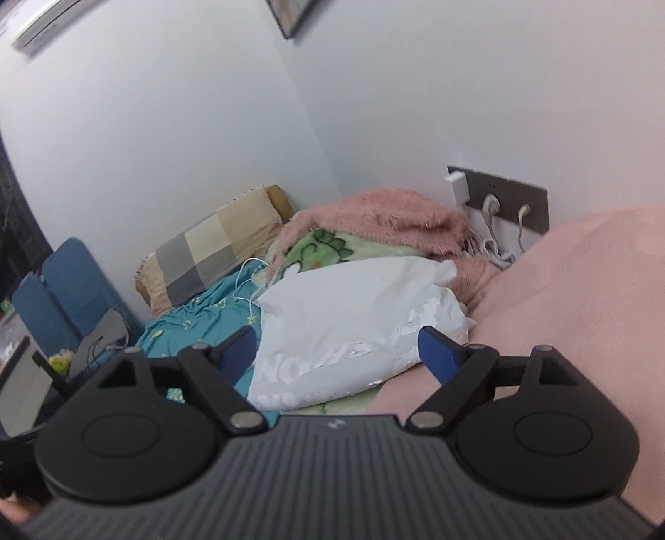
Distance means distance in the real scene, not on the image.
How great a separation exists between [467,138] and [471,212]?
0.549 feet

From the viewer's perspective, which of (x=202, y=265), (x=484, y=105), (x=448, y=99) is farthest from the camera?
(x=202, y=265)

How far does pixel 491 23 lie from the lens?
1.012ft

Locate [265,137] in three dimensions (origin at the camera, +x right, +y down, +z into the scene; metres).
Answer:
(-0.341, -0.568, 1.347)

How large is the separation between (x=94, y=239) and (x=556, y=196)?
1795 millimetres

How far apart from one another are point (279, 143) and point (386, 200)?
971 mm

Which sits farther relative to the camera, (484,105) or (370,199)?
(370,199)

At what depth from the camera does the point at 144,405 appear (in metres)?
0.053

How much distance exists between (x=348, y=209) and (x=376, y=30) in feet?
1.386

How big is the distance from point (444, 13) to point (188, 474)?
589 mm

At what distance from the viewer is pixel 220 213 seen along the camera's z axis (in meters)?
1.237

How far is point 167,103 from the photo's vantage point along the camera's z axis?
114.0cm

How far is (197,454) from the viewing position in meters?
0.043

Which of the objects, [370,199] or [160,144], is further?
[160,144]

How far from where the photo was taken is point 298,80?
3.857 feet

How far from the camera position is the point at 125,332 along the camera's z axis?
3.856ft

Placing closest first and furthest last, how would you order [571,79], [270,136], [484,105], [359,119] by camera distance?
[571,79], [484,105], [359,119], [270,136]

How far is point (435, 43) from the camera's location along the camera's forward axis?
0.436 metres

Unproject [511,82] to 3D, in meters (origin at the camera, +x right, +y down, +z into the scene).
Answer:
(0.259, -0.262, 0.353)

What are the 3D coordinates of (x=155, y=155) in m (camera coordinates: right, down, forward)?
(-0.854, -0.483, 1.208)

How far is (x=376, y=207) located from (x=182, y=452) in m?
0.549

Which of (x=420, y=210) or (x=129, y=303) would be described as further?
(x=129, y=303)

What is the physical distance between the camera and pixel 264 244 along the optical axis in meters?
1.203
